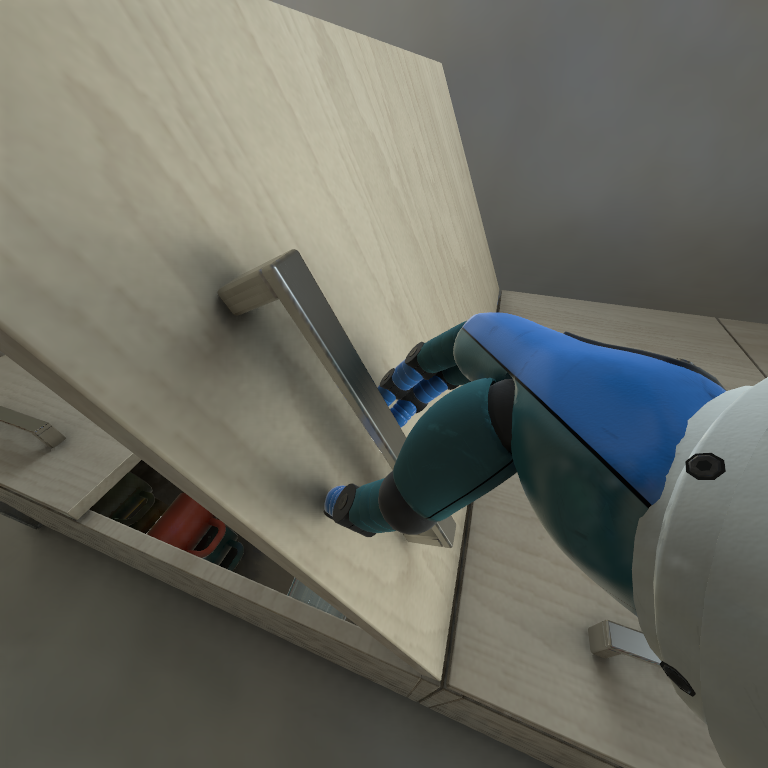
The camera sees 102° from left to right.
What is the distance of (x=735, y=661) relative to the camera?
0.109 ft

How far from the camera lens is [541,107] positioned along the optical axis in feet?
2.971

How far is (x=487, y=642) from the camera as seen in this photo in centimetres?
25.6

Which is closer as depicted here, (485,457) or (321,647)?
(485,457)

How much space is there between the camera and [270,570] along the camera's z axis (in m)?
0.596

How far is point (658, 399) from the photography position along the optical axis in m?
0.054

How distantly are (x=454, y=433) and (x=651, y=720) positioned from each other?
0.318 meters

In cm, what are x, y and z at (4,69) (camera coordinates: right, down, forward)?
(-9.9, -8.2, 8.1)

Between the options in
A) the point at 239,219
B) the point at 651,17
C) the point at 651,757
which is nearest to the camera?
the point at 239,219

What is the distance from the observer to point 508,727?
277mm

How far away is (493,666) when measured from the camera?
9.64 inches

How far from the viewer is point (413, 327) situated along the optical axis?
0.280 m

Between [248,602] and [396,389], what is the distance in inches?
11.12

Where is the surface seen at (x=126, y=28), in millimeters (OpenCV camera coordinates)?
(-89, -123, 107)

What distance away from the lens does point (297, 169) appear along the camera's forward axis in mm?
173

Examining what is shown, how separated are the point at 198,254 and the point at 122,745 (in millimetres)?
724

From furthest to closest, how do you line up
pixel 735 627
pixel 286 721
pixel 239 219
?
pixel 286 721, pixel 239 219, pixel 735 627

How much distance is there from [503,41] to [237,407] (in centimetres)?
125.3

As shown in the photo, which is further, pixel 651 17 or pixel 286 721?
pixel 651 17

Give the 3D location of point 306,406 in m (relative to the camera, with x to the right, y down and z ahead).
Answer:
(-0.039, 0.011, 0.156)

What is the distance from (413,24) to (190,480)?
1.319m
